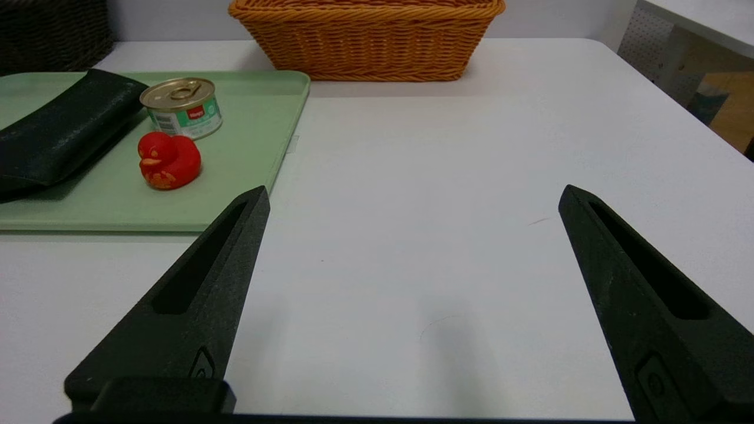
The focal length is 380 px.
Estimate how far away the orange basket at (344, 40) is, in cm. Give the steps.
Real span ≈ 24.4 cm
Edges: (255, 40), (480, 40)
Span in pixels = 480 - 255 = 225 px
Depth = focal length * real span / span in pixels = 380 * 24.4 / 225 = 41.2 cm
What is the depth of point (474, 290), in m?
0.23
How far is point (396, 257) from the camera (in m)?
0.25
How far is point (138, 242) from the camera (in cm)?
26.1
